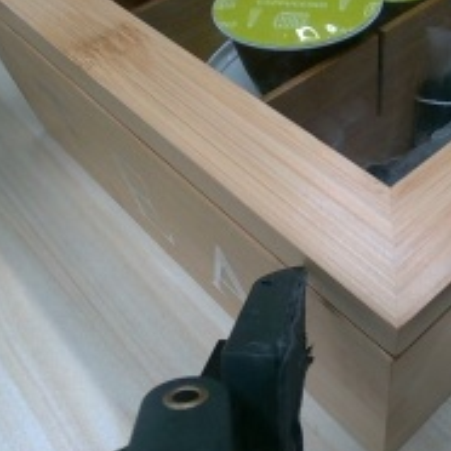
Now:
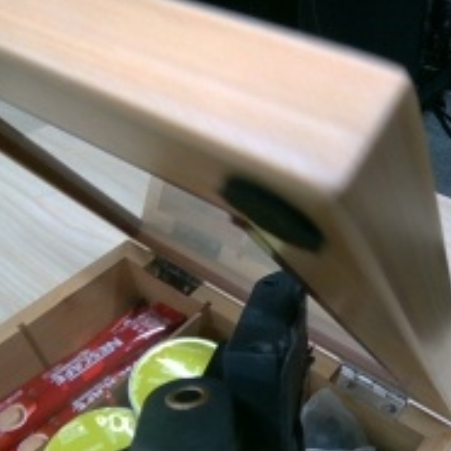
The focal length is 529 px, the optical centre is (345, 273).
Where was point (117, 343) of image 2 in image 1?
out of view
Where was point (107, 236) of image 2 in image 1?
out of view
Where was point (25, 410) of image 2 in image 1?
out of view
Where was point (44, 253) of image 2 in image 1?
out of view
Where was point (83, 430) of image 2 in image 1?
out of view
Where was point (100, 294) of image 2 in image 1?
out of view
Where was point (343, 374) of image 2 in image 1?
out of view
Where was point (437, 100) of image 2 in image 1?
out of view
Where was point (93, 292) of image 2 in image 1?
out of view
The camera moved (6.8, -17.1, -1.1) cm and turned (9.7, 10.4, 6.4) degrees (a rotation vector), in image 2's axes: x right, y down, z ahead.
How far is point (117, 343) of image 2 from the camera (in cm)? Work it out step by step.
Match in image 1: out of view, so can't triangulate
Depth ≈ 29.5 cm
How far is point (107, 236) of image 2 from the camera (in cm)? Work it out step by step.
Match in image 1: out of view, so can't triangulate
Depth ≈ 44.0 cm
